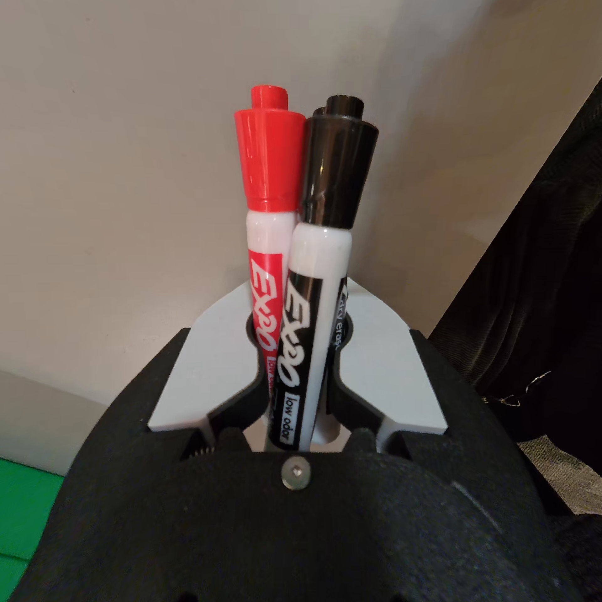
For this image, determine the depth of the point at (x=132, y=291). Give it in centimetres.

14.7 cm

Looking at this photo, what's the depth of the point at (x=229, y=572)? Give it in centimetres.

3.9 cm

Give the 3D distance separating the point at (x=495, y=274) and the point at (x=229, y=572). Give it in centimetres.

25.3 cm

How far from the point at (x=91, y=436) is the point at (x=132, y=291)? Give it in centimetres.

10.6 cm

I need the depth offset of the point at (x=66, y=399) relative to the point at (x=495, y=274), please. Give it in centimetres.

-3.6 cm

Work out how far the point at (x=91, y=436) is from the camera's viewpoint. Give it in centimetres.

6.0 cm

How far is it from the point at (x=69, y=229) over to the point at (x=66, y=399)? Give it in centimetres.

12.1 cm

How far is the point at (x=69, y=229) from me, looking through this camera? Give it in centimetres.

13.4 cm

